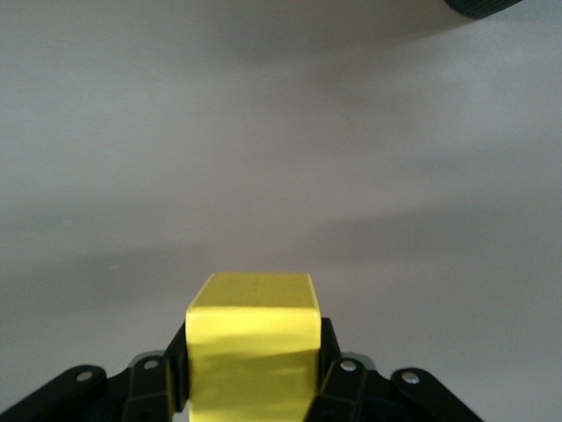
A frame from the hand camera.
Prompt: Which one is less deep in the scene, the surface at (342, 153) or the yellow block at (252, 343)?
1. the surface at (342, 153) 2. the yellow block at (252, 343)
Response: 2. the yellow block at (252, 343)

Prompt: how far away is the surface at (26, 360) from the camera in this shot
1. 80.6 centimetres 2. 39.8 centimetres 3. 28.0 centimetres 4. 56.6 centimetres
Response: 2. 39.8 centimetres

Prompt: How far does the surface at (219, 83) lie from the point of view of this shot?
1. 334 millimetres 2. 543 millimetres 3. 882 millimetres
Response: 1. 334 millimetres

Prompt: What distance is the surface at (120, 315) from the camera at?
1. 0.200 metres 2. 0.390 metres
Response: 2. 0.390 metres

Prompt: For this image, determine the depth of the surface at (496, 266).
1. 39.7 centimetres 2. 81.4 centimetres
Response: 1. 39.7 centimetres

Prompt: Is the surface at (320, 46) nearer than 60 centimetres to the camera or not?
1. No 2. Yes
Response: 2. Yes

